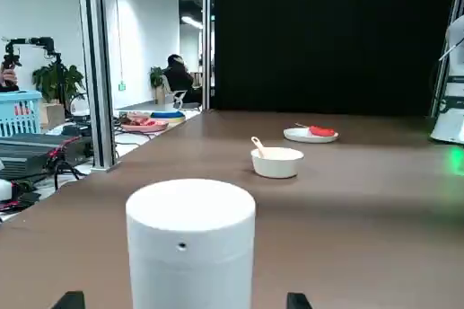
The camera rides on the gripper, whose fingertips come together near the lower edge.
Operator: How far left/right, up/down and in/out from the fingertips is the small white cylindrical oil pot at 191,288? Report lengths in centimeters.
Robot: 0.3 right; 1.0 up; 1.4 back
